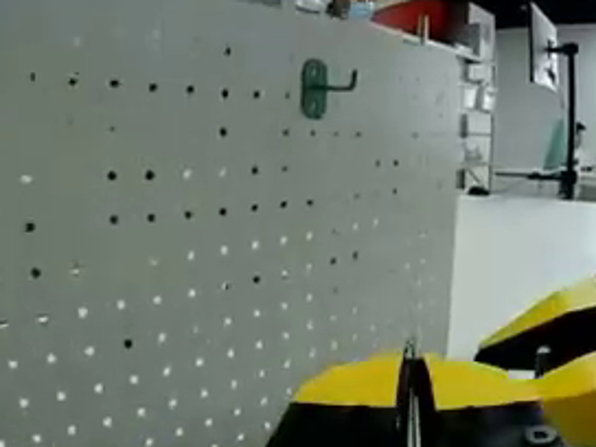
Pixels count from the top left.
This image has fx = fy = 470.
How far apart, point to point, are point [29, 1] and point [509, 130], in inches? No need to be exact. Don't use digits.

two hundred twenty-six inches

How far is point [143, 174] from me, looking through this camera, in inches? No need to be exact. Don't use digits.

ten inches

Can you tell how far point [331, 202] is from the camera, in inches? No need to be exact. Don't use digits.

fifteen inches

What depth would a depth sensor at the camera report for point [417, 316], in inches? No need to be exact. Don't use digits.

nineteen inches

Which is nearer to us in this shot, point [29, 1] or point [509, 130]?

point [29, 1]

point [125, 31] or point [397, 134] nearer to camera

point [125, 31]

